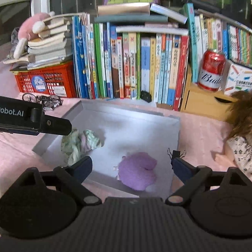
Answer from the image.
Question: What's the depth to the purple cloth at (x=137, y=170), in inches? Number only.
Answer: 9.4

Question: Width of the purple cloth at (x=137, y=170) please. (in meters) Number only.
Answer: 0.064

